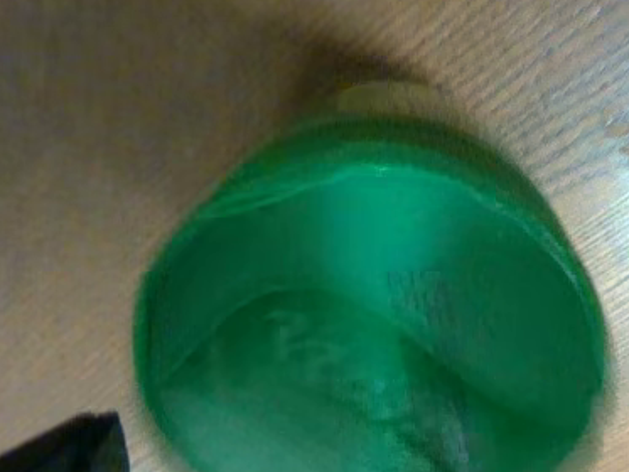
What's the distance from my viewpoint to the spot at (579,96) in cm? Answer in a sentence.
From where the picture was taken, the spot at (579,96) is about 13.0cm away.
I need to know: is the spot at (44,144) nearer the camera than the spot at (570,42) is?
no
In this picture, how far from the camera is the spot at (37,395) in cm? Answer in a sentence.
Measured from the camera, the spot at (37,395) is 19.4cm away.
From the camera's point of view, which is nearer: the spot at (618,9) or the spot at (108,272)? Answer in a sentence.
Out of the spot at (618,9) and the spot at (108,272), closest to the camera is the spot at (618,9).
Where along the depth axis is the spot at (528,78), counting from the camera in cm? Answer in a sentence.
The distance between the camera and the spot at (528,78) comes out to 13.1cm.
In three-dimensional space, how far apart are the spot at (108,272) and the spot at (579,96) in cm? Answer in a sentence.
Taking depth into account, the spot at (108,272) and the spot at (579,96) are 14.1cm apart.
